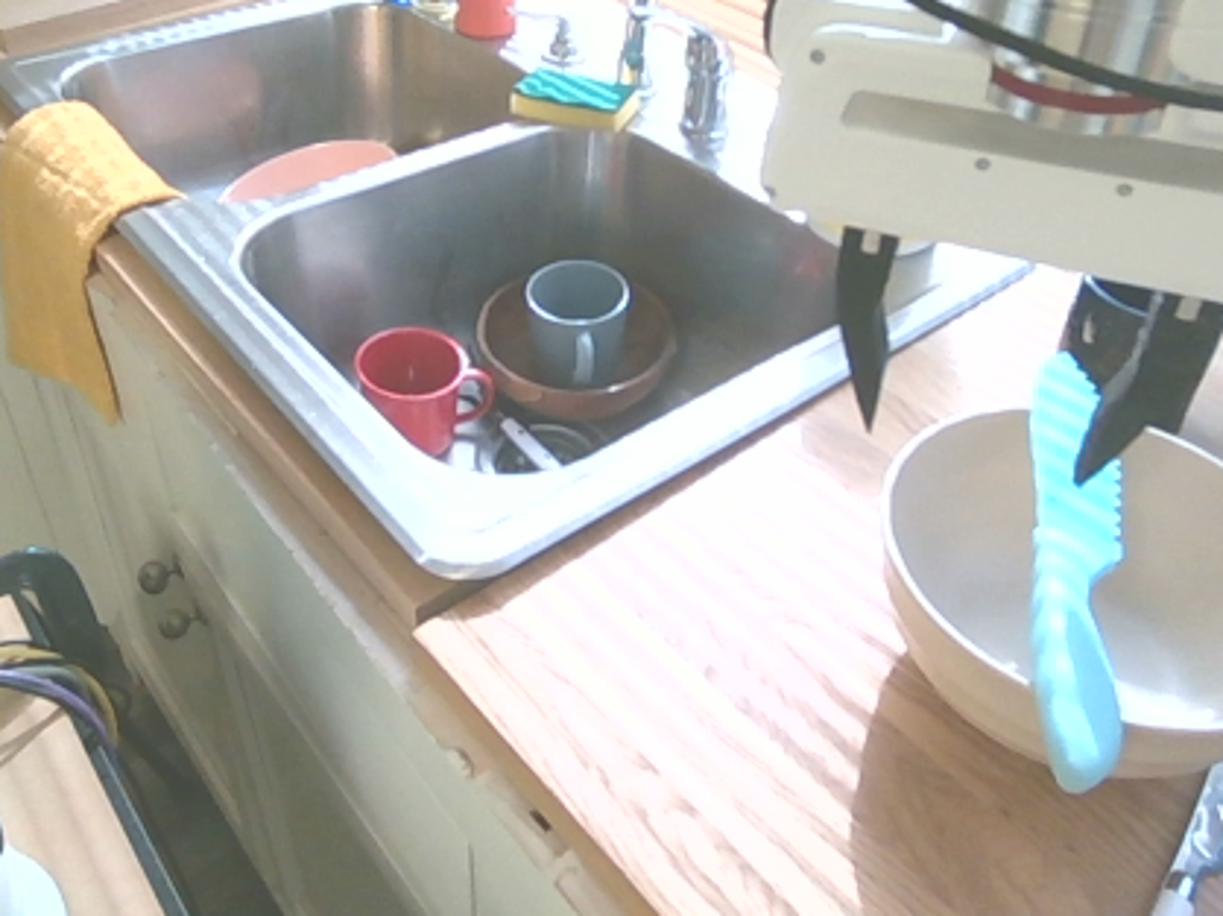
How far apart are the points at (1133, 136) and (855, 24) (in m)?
0.093
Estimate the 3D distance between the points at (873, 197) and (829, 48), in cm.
5.6
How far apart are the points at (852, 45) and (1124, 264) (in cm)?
11.6
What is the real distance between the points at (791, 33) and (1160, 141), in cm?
12.3
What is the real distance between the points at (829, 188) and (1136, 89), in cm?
10.4
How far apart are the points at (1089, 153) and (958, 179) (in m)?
0.041
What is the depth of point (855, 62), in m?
0.385
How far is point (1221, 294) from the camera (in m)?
0.374
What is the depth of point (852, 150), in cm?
40.2
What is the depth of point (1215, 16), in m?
0.312
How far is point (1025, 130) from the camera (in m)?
0.374
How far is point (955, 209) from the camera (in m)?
0.396
